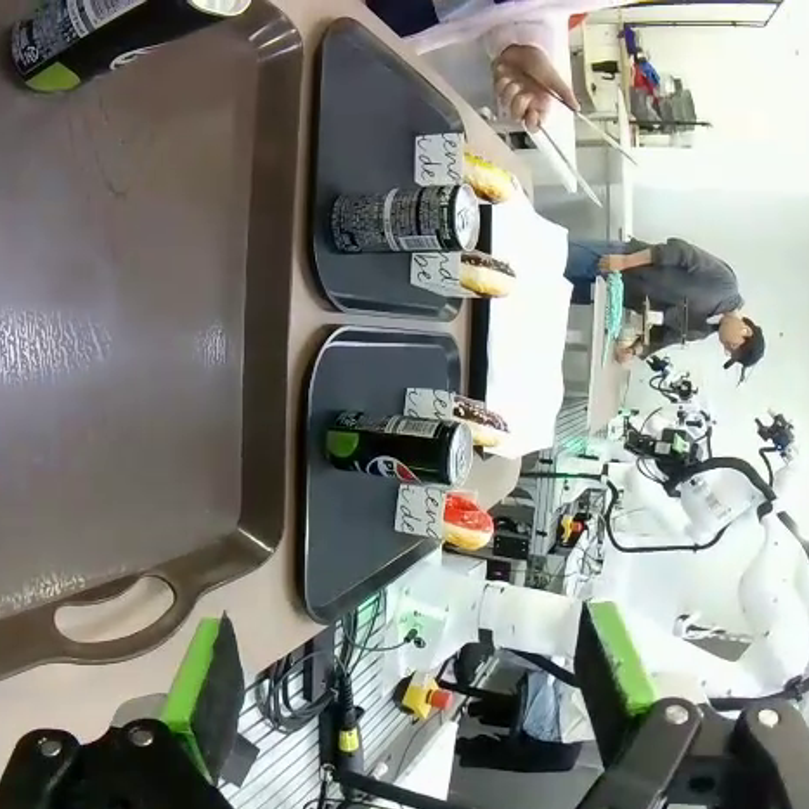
(1) To drag the brown tray @ (68, 388) away from the centre of the photo, which way should it be pulled, right or left?
Solution: Left
(2) Would tapping the brown tray @ (68, 388) from the right move it closer to the middle of the image?
Solution: No
